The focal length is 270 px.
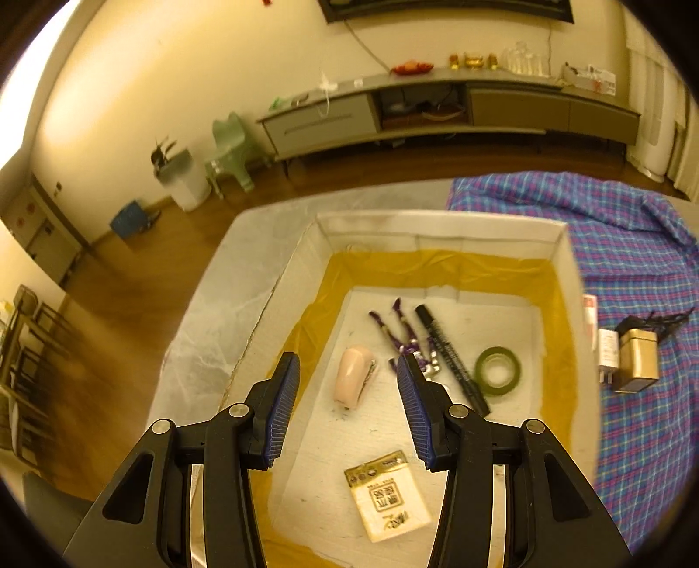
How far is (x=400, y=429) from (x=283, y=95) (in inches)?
71.55

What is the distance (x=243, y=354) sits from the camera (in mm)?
170

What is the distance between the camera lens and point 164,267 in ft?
4.903

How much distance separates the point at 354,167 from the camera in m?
1.429

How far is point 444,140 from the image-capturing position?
133.1cm

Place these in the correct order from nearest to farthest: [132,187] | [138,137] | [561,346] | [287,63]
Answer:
[561,346]
[287,63]
[138,137]
[132,187]

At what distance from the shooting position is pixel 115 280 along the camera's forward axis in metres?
1.764

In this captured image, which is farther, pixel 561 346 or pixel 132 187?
pixel 132 187

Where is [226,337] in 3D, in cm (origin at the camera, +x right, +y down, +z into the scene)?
(-16.6, 6.7, 34.9)

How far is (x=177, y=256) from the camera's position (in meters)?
1.505

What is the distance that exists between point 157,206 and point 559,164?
342.5 centimetres

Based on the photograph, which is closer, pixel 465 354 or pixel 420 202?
pixel 465 354

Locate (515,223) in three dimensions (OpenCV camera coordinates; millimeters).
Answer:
(129, -51, 171)

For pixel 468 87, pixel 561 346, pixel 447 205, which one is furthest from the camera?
pixel 468 87

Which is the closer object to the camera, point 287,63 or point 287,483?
point 287,483

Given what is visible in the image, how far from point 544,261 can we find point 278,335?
233 millimetres

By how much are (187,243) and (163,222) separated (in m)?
0.814

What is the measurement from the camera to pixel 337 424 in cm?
23.9

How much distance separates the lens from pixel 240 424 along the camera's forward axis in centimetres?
6.9

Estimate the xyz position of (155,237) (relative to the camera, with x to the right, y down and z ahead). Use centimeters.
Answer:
(-164.9, -46.1, 188.8)

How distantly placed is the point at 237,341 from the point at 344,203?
0.281 meters

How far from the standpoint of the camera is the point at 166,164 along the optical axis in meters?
1.512

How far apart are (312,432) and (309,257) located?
170mm
